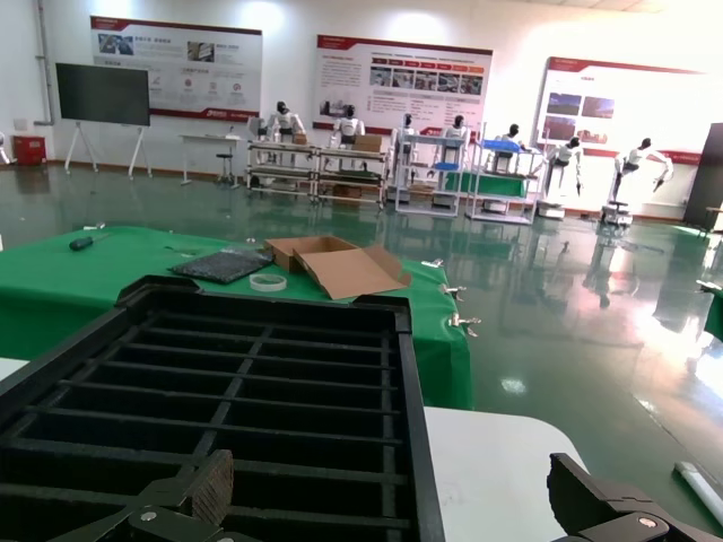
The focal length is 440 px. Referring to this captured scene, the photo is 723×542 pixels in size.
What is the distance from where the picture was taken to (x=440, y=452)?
0.531 meters

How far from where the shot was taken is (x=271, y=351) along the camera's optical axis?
1.636 feet

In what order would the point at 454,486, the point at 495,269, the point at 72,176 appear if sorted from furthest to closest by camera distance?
the point at 72,176
the point at 495,269
the point at 454,486

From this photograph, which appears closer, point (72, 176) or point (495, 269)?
point (495, 269)

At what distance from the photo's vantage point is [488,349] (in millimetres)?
3021

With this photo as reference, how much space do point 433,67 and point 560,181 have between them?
8.943 ft

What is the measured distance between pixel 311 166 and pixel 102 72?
3.478m

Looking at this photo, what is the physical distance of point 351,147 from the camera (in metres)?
6.858

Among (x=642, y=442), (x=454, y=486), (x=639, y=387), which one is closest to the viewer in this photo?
(x=454, y=486)

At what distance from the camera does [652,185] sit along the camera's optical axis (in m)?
6.992

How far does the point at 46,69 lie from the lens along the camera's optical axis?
23.175 feet

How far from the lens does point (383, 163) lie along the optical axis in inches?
265.01

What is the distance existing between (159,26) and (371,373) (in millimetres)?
8530

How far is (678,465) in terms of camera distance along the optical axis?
2.040 m

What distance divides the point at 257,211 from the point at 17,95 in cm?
440.1

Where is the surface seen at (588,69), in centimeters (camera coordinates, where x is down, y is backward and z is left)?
(-312.5, -669.7, -342.5)

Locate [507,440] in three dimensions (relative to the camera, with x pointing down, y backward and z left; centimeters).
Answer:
(21.4, -56.2, -18.4)

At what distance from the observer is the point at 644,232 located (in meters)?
7.024

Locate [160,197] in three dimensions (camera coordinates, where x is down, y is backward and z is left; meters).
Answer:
(-1.045, -5.998, 2.761)

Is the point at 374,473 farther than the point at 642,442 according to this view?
No

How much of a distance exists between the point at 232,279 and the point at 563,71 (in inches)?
286.63

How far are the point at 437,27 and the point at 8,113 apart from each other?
669.5 cm

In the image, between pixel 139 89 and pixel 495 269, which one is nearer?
pixel 495 269
